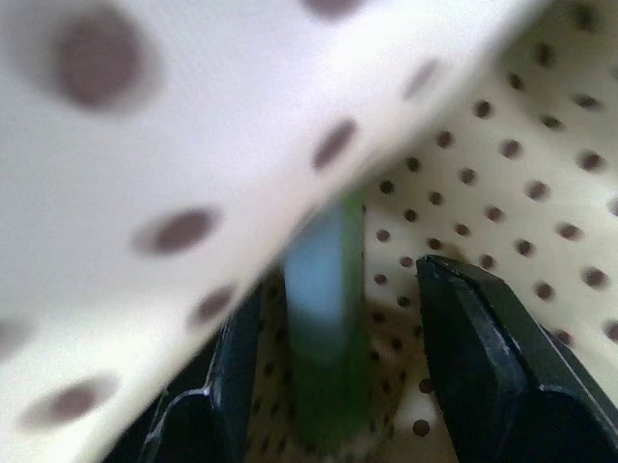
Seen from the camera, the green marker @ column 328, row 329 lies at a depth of 10 centimeters.
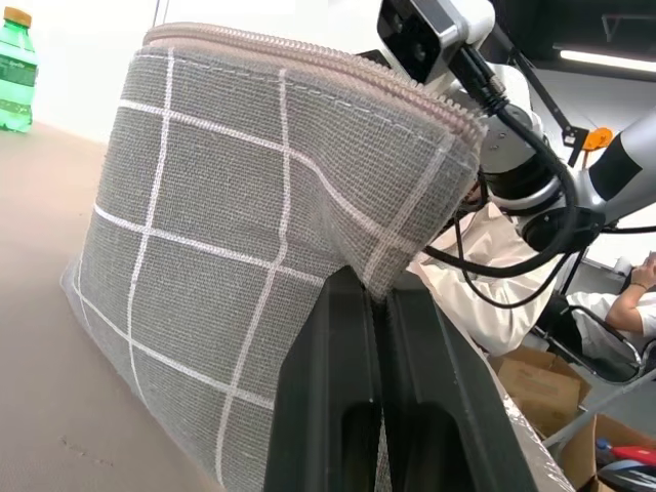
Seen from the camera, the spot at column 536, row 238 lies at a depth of 35 centimeters.
